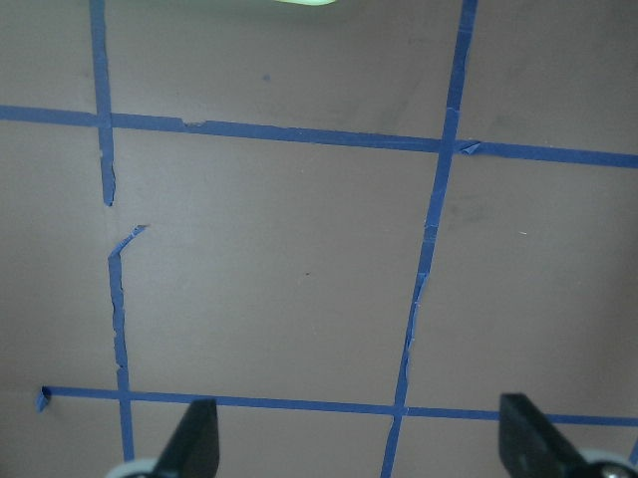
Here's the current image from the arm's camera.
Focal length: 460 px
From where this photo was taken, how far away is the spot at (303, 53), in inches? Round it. About 12 inches from the camera.
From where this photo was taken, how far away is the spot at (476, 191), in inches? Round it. About 14 inches from the camera.
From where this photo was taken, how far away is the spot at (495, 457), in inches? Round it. About 17 inches from the camera.
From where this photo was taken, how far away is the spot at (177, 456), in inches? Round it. About 4 inches from the camera.
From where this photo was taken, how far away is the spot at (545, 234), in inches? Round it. About 14 inches from the camera.
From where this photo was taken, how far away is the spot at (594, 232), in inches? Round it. About 14 inches from the camera.
